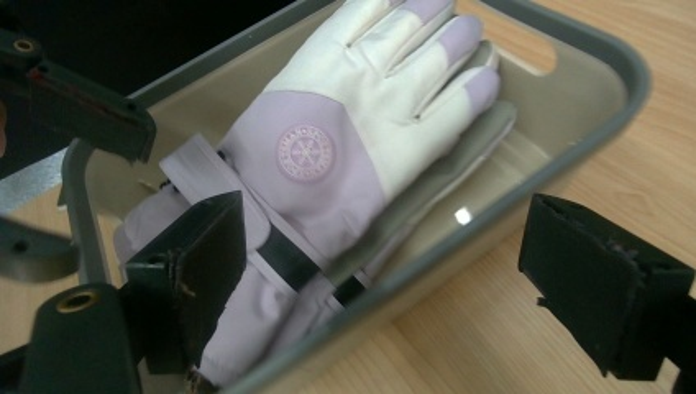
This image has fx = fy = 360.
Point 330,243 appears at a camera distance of 17.9 centimeters.
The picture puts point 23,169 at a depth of 117.1 centimeters.
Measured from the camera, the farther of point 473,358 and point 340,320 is point 473,358.
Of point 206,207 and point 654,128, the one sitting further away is point 654,128.
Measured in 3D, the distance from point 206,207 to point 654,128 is 28.8 centimeters.
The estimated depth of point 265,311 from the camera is 16.7 centimeters.
